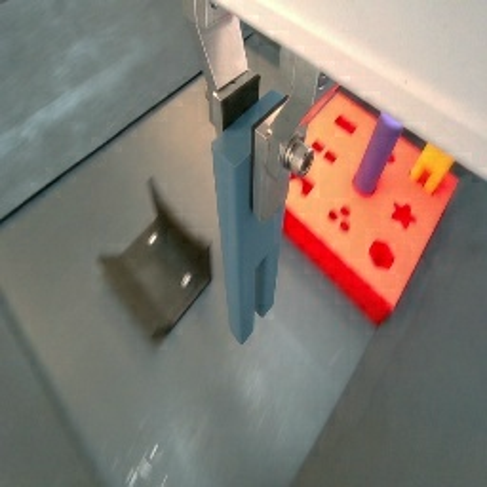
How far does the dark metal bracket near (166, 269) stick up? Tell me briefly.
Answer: It's 5 cm tall.
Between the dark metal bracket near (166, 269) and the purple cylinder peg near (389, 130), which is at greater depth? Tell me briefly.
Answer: The dark metal bracket, I'd say.
